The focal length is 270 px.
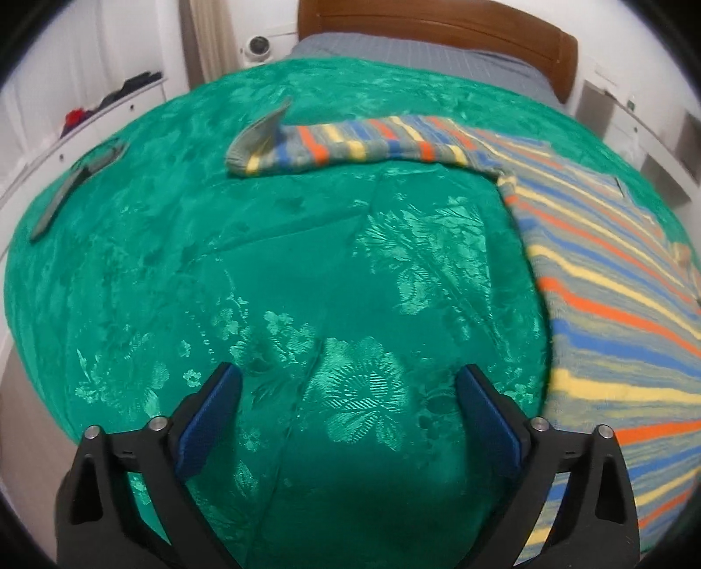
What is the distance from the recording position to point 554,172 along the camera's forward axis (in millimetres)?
216

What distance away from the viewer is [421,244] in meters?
0.14

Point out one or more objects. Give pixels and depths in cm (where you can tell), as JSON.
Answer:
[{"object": "bedspread", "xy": [306, 270], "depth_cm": 12.5}, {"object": "brown wooden headboard", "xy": [437, 31]}, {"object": "white dresser", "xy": [109, 122]}, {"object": "striped knit garment", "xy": [613, 279]}]

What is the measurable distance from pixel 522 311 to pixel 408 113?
0.938 ft

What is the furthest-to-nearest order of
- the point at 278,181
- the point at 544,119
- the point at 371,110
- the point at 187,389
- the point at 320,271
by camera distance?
1. the point at 544,119
2. the point at 371,110
3. the point at 278,181
4. the point at 320,271
5. the point at 187,389

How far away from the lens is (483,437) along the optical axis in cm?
7.3

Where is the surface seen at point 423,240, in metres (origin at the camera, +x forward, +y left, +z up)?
(0.141, -0.042, 0.027)

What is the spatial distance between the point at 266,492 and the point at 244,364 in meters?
0.05

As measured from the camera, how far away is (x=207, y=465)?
7.9 cm

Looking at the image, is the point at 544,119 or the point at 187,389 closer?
the point at 187,389

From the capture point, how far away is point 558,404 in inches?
3.30

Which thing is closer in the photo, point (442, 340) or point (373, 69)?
point (442, 340)

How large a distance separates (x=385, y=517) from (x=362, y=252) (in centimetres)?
11.8

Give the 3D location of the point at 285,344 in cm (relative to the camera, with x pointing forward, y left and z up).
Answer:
(10.6, 2.5, -2.2)

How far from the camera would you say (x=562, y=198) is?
180 mm

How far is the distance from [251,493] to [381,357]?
0.247ft

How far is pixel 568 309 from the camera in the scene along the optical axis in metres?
0.11

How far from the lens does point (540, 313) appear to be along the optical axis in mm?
113
